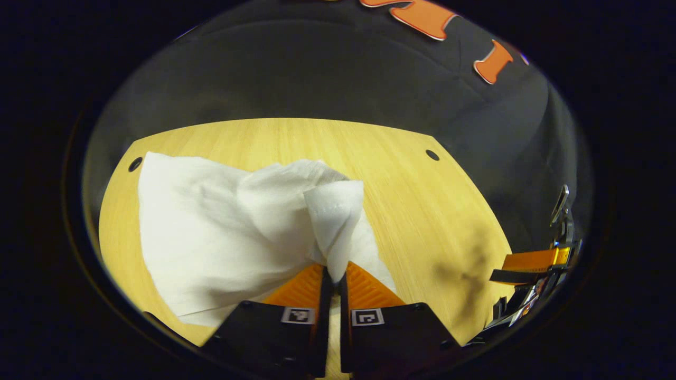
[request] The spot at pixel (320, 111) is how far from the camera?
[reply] Approx. 36 centimeters.
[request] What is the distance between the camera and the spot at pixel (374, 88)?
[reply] Approx. 31 centimeters.
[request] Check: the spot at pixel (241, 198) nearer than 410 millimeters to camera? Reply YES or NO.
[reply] YES.
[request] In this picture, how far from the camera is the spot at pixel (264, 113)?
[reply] Approx. 33 centimeters.
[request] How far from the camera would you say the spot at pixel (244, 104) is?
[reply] Approx. 29 centimeters.
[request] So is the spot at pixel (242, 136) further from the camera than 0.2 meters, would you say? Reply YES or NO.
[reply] YES.
